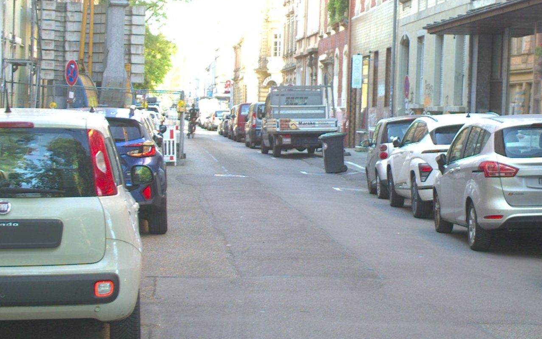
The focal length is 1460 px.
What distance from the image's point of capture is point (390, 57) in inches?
2092

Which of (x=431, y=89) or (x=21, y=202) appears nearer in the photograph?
(x=21, y=202)

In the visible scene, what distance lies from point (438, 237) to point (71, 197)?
1100 centimetres

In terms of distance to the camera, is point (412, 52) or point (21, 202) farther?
point (412, 52)

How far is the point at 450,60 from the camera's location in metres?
41.2

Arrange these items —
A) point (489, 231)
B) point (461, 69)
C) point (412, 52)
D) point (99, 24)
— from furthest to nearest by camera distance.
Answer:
point (412, 52)
point (99, 24)
point (461, 69)
point (489, 231)

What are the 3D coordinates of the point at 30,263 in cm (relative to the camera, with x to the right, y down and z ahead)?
(-139, 54, 840)

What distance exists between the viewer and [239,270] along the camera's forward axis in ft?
46.7

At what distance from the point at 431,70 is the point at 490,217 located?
27.6 metres

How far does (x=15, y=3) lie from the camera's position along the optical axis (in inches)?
1440

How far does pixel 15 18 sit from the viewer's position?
36.7 metres

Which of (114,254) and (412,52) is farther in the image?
(412,52)

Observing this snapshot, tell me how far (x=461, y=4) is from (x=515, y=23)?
891cm

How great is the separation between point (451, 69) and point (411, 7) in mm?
7103

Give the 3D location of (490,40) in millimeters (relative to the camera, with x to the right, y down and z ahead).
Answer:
(5358, -3125, 35668)

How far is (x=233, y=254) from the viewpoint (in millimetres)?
15703

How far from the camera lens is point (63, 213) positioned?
8471 millimetres

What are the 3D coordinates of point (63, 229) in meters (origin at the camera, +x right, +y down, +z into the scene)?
(-1.22, 0.35, 8.51)

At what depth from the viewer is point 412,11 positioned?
47859 millimetres

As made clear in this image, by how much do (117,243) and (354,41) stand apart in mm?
55130

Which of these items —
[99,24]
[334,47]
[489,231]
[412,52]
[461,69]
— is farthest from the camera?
[334,47]

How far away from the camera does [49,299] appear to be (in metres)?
8.38

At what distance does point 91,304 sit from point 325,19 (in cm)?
6811
